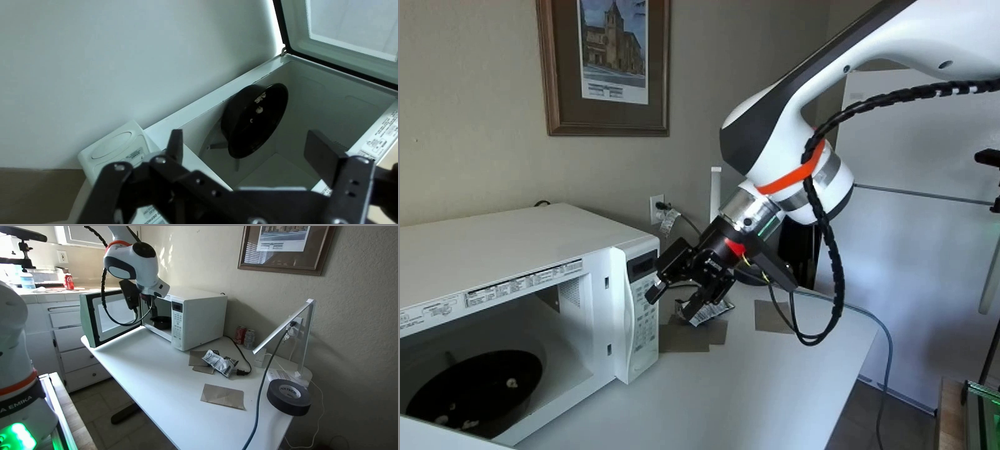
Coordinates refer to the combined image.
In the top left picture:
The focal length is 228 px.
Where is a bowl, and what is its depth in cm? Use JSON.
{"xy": [257, 126], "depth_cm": 54.7}
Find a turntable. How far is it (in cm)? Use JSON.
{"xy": [214, 145], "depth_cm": 52.1}
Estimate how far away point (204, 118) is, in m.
0.451
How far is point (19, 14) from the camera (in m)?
0.242
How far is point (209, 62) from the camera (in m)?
0.458
